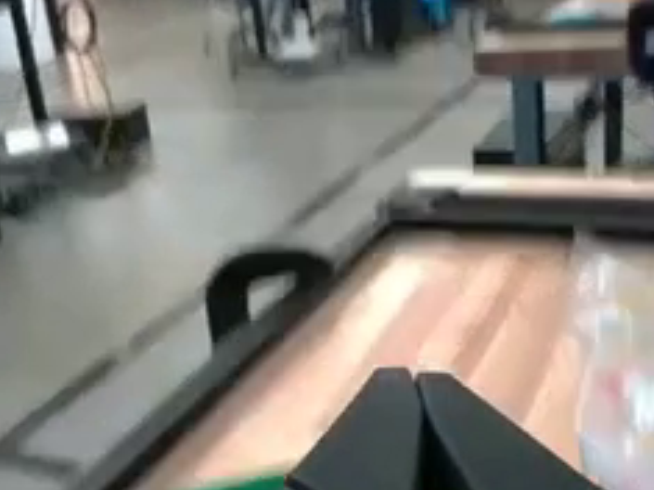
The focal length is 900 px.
Do you think pixel (x=207, y=224) or pixel (x=65, y=393) is closer to the camera? Tell me briefly.
Pixel (x=65, y=393) is closest.
Q: distance between pixel (x=65, y=393) and pixel (x=343, y=341)? Tell me briefly.
I'd say 1.99 metres.
Say whether pixel (x=18, y=254) sits closer to the lens than pixel (x=343, y=341) does. Return a boolean.
false
pixel (x=193, y=293) vs pixel (x=596, y=15), which is further away
Tell me briefly.
Pixel (x=193, y=293) is the more distant one.
